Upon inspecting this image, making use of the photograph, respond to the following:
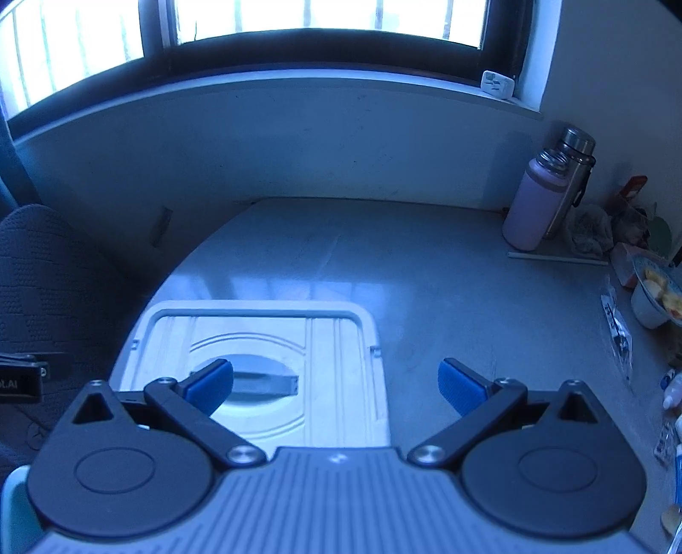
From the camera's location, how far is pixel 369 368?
0.36 meters

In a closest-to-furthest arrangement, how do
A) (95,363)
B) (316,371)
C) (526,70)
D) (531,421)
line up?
(531,421)
(316,371)
(526,70)
(95,363)

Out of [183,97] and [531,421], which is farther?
[183,97]

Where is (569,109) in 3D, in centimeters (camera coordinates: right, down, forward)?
(43.8, -32.9, 41.6)

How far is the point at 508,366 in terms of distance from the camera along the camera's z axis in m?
0.38

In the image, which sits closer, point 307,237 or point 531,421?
point 531,421

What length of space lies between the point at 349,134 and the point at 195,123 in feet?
0.94

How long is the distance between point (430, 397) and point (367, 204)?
39.0 cm

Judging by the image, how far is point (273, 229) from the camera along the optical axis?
1.834ft

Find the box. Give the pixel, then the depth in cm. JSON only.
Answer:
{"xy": [256, 365], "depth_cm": 35.5}

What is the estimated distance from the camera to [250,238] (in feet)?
1.79

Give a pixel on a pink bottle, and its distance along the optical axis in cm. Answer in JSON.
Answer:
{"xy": [533, 209], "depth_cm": 48.0}

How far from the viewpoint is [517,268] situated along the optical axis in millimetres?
504

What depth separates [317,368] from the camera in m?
0.36

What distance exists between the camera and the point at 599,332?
40.8 cm

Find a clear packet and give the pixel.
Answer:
(616, 333)

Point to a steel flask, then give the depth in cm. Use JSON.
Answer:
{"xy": [573, 170], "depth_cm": 44.7}

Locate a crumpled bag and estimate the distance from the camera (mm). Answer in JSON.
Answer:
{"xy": [593, 230], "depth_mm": 528}

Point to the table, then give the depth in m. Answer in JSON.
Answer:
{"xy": [448, 272], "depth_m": 0.493}

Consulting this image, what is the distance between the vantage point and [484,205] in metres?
0.62

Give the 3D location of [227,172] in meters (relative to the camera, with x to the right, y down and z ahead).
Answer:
(-0.216, -0.217, 0.576)

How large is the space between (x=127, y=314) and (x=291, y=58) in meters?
0.70

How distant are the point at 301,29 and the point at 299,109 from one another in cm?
21.0
